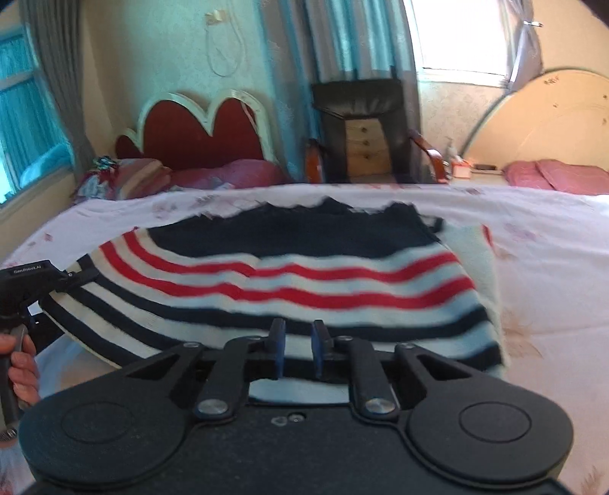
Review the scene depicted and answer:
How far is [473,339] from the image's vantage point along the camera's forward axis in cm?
18.3

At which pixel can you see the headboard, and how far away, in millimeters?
[201,125], 1689 millimeters

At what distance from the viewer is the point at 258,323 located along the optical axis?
0.234 m

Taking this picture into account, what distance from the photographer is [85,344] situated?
0.211 metres

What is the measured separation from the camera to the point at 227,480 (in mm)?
38

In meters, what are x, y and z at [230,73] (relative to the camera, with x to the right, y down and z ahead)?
(-0.435, -1.181, 1.487)

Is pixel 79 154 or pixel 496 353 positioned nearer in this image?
pixel 496 353

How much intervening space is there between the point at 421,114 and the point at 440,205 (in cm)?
134.3

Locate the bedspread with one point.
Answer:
(552,267)

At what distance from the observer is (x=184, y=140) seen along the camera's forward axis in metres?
1.773

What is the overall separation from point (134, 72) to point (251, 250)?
2288mm

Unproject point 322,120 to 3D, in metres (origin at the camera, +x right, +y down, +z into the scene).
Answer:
(0.114, -0.683, 1.276)

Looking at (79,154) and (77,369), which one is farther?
(79,154)

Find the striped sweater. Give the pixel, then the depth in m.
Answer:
(284, 273), 0.287 m

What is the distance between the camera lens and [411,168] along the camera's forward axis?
4.441 feet

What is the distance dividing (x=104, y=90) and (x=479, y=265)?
9.325ft

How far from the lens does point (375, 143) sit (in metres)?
1.291

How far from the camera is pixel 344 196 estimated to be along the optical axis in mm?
437

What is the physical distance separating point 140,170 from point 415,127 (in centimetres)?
166.1

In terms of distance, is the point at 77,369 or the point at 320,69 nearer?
the point at 77,369
